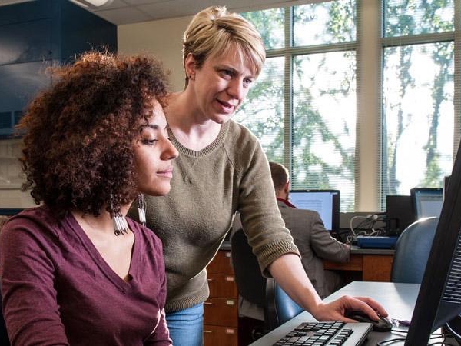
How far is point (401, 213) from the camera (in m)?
3.727
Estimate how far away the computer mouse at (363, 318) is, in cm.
111.3
